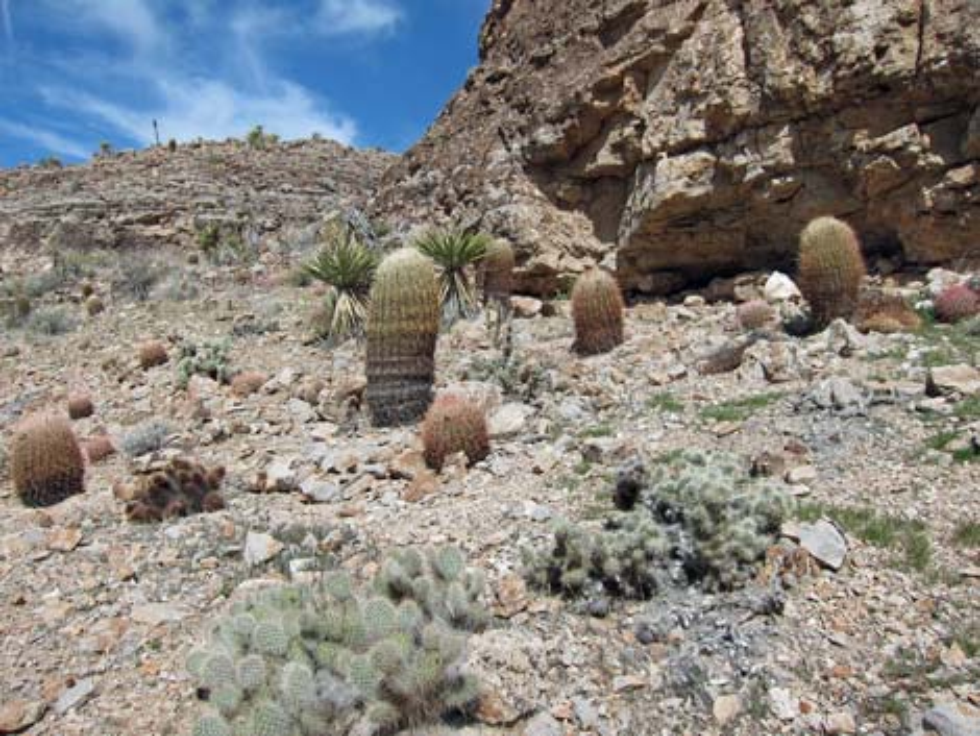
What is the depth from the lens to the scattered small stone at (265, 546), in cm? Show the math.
Edge pixels: (243, 547), (282, 547)
Real span across the line of sight ≈ 23.7 cm
Span in pixels = 282 − 243 = 39 px
Focal length ≈ 700 px
Depth = focal length × real span / span in pixels = 700 × 23.7 / 39 = 425.4 cm
